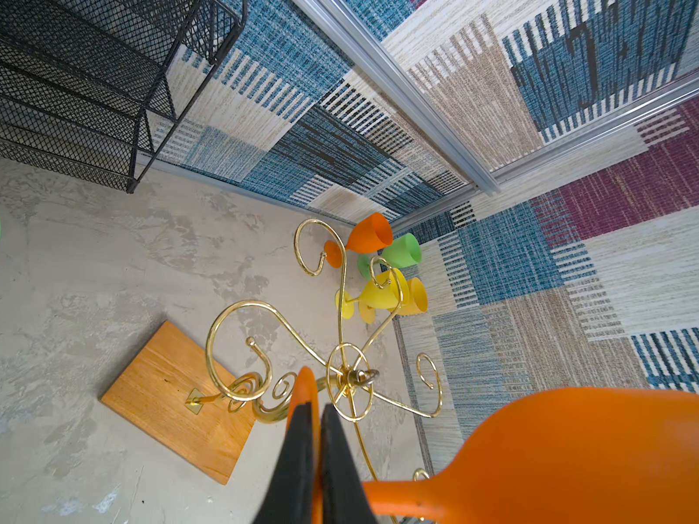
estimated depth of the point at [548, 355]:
76 centimeters
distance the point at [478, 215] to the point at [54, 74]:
94 centimeters
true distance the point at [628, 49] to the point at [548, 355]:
58 centimeters
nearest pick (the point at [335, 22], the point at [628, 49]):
the point at [335, 22]
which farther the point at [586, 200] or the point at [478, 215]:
the point at [478, 215]
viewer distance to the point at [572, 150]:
77 centimeters
